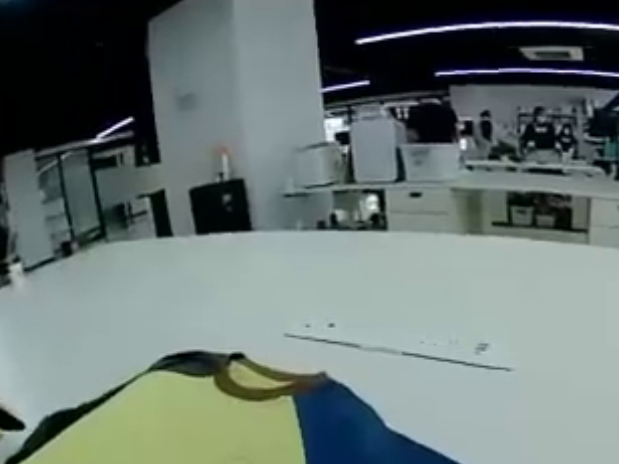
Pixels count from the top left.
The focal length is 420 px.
**Question:** Which is the far one, the spot at pixel (491, 314) or the spot at pixel (57, 302)?
**Answer:** The spot at pixel (57, 302).

**Question:** please estimate depth for the spot at pixel (473, 396)
No need to be exact.
**Answer:** Approximately 347 millimetres.

**Question:** Please tell me the depth of the spot at pixel (525, 352) as seen from the camera. No need to be exact.
**Answer:** Approximately 410 millimetres.

